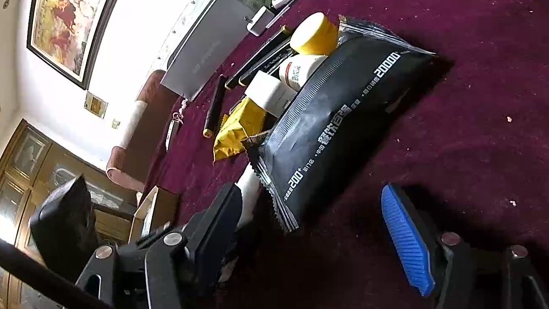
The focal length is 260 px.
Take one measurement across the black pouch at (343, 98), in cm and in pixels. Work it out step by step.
Physical size ≈ 12.2 cm
Endpoints: (270, 193), (394, 34)
Apparent size = √((394 - 270)² + (193 - 34)²) = 202 px
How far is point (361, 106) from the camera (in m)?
0.135
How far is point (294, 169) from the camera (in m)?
0.143
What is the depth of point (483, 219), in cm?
8.2
